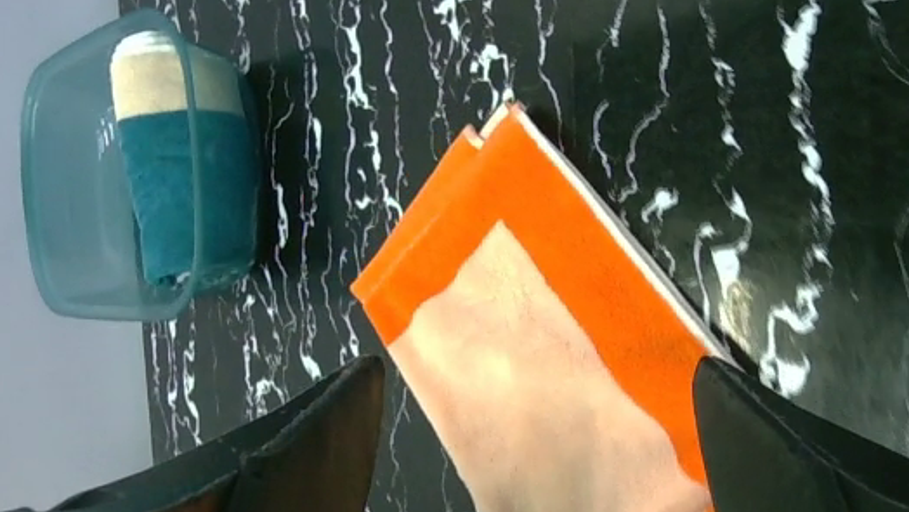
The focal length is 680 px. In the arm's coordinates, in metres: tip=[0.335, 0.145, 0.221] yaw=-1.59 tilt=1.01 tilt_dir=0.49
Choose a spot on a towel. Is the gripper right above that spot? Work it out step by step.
Towel: at (543, 342)
Going straight down, the gripper lands at: (817, 313)
Gap right in the picture ≈ -0.146 m
Gap up in the picture ≈ -0.022 m
Picture right, in the arm's axes = (cos(yaw), sin(yaw)) = (cos(-1.59), sin(-1.59)) = (-0.019, -1.000)
Picture up, in the arm's axes = (-sin(yaw), cos(yaw)) = (1.000, -0.019)
Move = gap right × picture right + gap up × picture up = -0.146 × (-0.019, -1.000) + (-0.022) × (1.000, -0.019) = (-0.019, 0.146) m
Goal = tip + move = (0.335, 0.145) + (-0.019, 0.146) = (0.316, 0.291) m
Length of the move = √((-0.019)² + 0.146²) = 0.147 m
Lined up (within 0.02 m)? 0.147 ≥ 0.02, so no
